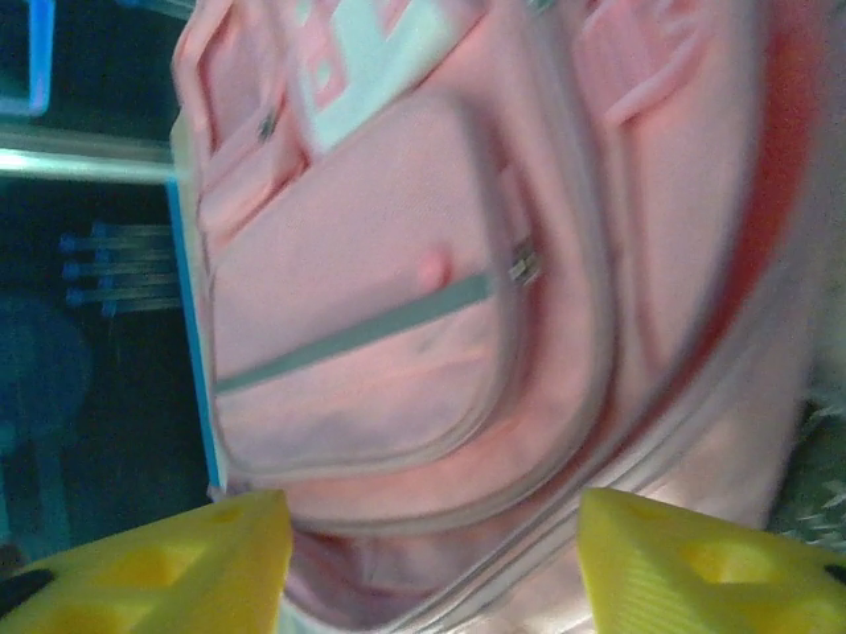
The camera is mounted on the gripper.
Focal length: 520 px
Relative to my gripper, is the backpack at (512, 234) on the left or the right? right
how far do I still have to push forward to be even with the grey-green trim strip
Measure in mm. 95 mm
How big is the sideways gap from the hand to the grey-green trim strip, and which way (mm)? 13 mm to the right
Is the backpack still farther away than 60 mm along the line the tool tip is pointing? Reply YES or NO. YES
